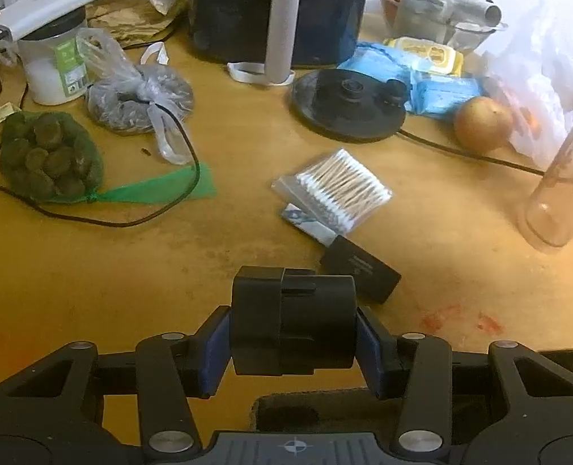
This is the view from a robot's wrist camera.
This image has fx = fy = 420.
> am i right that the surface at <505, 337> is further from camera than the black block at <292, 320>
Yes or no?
yes
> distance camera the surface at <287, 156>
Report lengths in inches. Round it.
roughly 19 in
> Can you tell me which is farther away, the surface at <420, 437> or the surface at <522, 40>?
the surface at <522, 40>
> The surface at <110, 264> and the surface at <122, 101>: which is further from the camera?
the surface at <122, 101>
